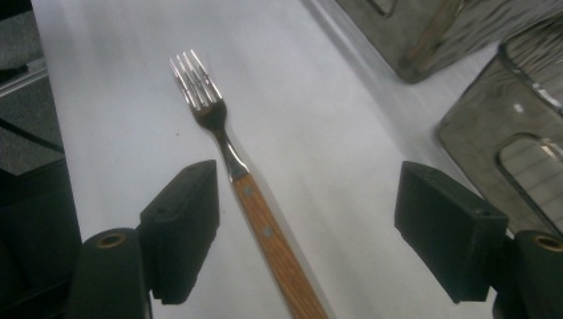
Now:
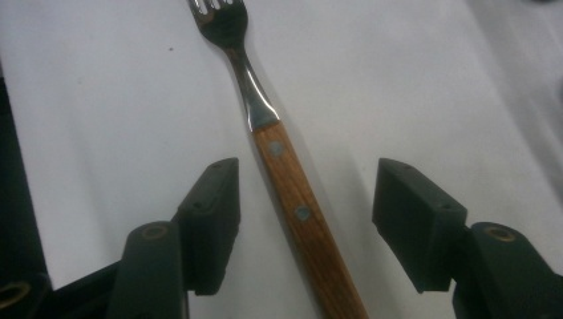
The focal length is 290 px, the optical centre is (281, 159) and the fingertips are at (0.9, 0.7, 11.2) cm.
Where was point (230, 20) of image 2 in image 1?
[215, 113]
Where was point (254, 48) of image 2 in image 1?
[232, 129]
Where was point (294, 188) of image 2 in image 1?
[261, 215]
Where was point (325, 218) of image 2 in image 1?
[284, 233]
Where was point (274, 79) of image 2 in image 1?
[246, 147]
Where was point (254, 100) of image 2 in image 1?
[232, 161]
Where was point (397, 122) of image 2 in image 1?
[330, 166]
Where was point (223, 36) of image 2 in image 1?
[211, 123]
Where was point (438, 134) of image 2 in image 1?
[358, 172]
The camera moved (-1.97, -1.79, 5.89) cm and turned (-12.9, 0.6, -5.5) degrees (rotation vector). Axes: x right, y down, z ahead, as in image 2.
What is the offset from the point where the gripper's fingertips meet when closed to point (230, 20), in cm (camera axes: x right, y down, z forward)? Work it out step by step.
Match in image 1: (215, 113)
Lens distortion: small, but the parallax is too slight for a reliable depth
Depth by eye ≈ 12.6 cm
Right of the camera = (x - centre x) · depth / focal length = (230 - 281) · 12.6 / 290 = -2.2 cm
Down from the camera = (y - centre y) · depth / focal length = (20 - 159) · 12.6 / 290 = -6.0 cm
Offset = (right, down, depth) - fingertips = (-2.2, -6.0, 12.6) - (0.9, 0.7, 11.2) = (-3.1, -6.7, 1.4) cm
If I closed now, would that point be between the fingertips? no
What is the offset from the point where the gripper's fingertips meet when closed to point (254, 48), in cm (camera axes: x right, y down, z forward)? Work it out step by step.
Match in image 1: (232, 129)
Lens distortion: small
With the camera's turn undone = (232, 129) rotated by (12.9, -0.6, 5.5) degrees = (233, 55)
Shift in x = 233 - 254 = -21 px
Pixels from centre = 233 - 281 = -48 px
Depth = (focal length · move right - pixels from centre · move ahead) / shift = (290 · (-1.97) - (-48) · 5.89) / (-21) = (-571.3 - (-282.72)) / (-21) = -288.58 / (-21) = 13.7 cm
Right of the camera = (x - centre x) · depth / focal length = (254 - 281) · 13.7 / 290 = -1.3 cm
Down from the camera = (y - centre y) · depth / focal length = (48 - 159) · 13.7 / 290 = -5.2 cm
Offset = (right, down, depth) - fingertips = (-1.3, -5.2, 13.7) - (0.9, 0.7, 11.2) = (-2.2, -5.9, 2.5) cm
If I closed now, would that point be between the fingertips? no
